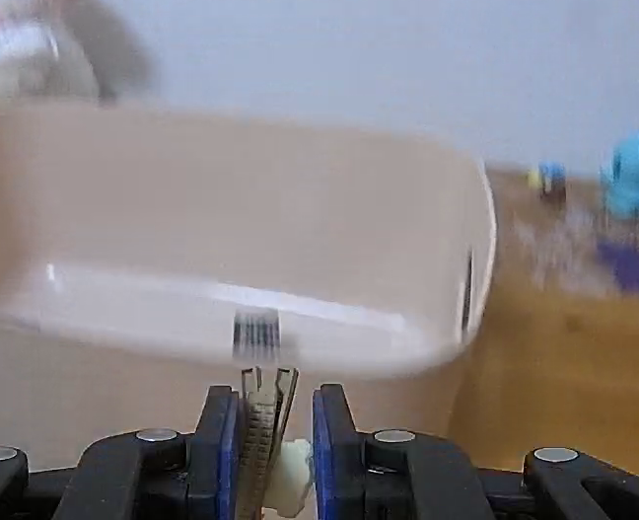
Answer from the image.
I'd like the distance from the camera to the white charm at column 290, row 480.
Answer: 12.9 centimetres.
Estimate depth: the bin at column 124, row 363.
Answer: 23.0 centimetres.
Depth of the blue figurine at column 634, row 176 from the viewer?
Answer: 55.7 centimetres.
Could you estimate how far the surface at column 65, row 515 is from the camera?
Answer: 7.4 centimetres.
